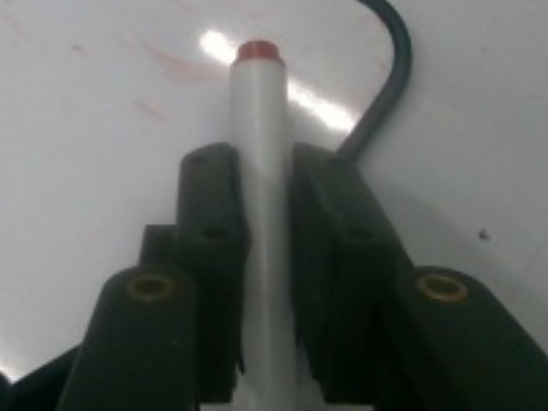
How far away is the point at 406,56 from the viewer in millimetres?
125

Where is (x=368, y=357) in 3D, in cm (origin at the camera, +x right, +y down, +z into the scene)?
(1.2, 1.9, 7.7)

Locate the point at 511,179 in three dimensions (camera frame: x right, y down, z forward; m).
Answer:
(0.044, -0.005, 0.118)

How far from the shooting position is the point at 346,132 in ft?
0.40

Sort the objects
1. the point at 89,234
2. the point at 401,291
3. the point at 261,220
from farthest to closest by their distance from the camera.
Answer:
the point at 89,234
the point at 261,220
the point at 401,291

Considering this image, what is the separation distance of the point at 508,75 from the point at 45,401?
4.18 inches

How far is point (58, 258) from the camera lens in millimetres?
120

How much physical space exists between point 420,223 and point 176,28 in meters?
0.07

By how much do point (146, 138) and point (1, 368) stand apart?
0.180 feet

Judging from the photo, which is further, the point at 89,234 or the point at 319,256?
the point at 89,234

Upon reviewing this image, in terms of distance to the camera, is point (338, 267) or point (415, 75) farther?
point (415, 75)

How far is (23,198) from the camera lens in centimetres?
12.5

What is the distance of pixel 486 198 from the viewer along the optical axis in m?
0.12

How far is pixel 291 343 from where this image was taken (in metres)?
0.09

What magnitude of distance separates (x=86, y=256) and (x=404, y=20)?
83 millimetres

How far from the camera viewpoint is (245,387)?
88 mm

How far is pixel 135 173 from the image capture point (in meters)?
0.12

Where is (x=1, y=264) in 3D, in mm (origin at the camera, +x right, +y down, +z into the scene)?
(-57, 12, 121)

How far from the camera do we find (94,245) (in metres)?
0.12

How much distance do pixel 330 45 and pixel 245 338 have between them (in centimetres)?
6.9

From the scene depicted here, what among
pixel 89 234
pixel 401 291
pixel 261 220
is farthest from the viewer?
pixel 89 234

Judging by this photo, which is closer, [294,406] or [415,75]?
[294,406]

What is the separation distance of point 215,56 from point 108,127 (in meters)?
0.03
